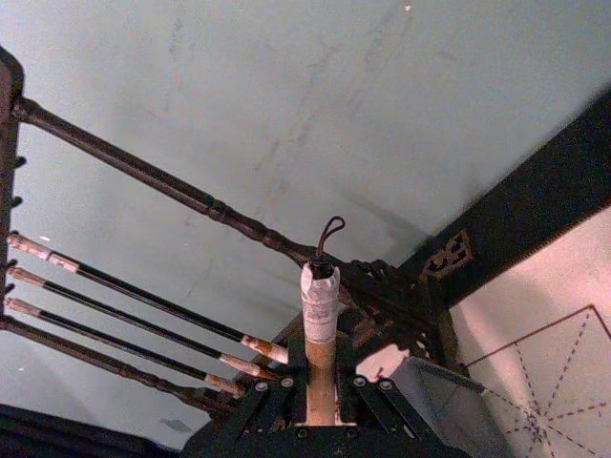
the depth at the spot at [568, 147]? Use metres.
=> 0.278 m
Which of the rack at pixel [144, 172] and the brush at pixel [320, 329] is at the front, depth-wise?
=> the brush
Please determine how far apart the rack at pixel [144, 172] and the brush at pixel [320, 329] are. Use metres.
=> 0.149 m
